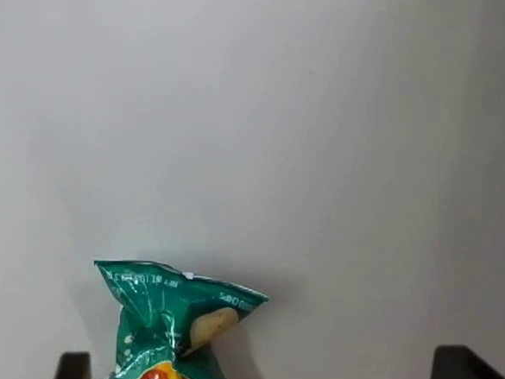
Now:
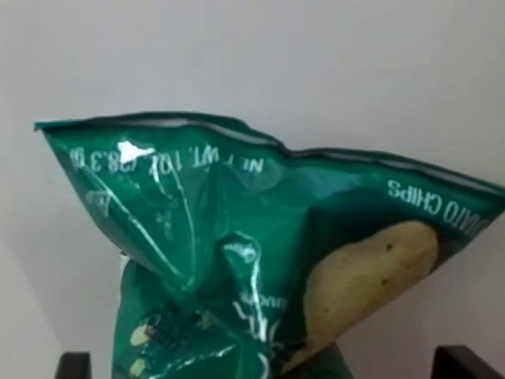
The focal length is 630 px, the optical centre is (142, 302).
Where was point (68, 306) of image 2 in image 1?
[94, 321]
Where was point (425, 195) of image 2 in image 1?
[232, 298]
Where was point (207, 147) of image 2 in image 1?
[158, 275]
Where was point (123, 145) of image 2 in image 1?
[126, 271]
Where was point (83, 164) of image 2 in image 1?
[111, 277]
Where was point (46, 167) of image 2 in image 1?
[89, 263]
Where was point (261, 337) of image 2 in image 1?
[172, 346]
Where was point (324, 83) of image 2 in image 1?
[209, 234]
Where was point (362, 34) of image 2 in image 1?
[225, 216]
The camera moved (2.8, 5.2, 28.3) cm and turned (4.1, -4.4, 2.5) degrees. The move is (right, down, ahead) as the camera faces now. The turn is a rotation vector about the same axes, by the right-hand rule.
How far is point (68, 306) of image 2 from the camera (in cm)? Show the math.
Match in image 1: (94, 321)
Lens distortion: small
With the camera's turn undone = (94, 321) rotated by (-4.1, 4.4, -2.5) degrees = (144, 367)
Parallax in x = 144 - 68 = 76 px
Pixels from centre = 144 - 142 = 2 px
Depth = (focal length * move right - pixels from centre * move ahead) / parallax = (630 * 2.8 - 2 * 28.3) / 76 = (1764 - 56.6) / 76 = 1707.4 / 76 = 22.5 cm
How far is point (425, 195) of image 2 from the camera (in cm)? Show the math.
Match in image 1: (232, 298)
Lens distortion: small
With the camera's turn undone = (232, 298) rotated by (-4.1, 4.4, -2.5) degrees = (283, 338)
Parallax in y = 338 - 195 = 143 px
Pixels from centre = 338 - 302 = 36 px
Depth = (focal length * move down - pixels from centre * move ahead) / parallax = (630 * 5.2 - 36 * 28.3) / 143 = (3276 - 1018.8) / 143 = 2257.2 / 143 = 15.8 cm
